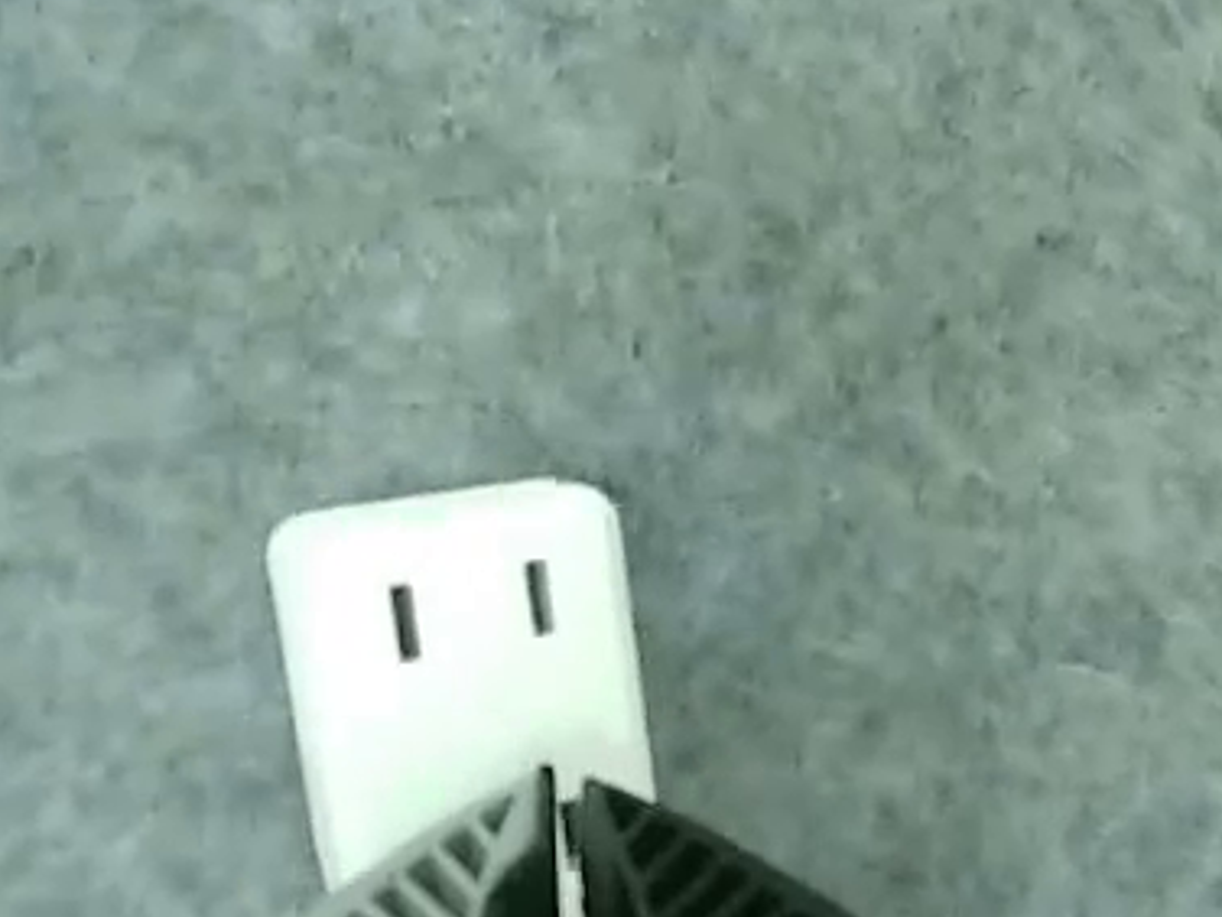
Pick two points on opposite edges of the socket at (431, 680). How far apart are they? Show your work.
Actual size: about 3.3 cm
Edge pixels: (290, 703), (636, 647)
Apparent size = sqrt((636 - 290)^2 + (703 - 647)^2) = 351 px
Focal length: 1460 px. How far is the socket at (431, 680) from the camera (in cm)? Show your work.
Distance from the camera = focal length * actual size / apparent size = 1460 * 3.3 / 351 = 13.7 cm
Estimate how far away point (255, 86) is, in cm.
15.1
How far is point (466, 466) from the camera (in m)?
0.15
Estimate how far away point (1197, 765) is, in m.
0.18
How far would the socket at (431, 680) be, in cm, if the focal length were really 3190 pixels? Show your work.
Distance from the camera = focal length * actual size / apparent size = 3190 * 3.3 / 351 = 30.0 cm
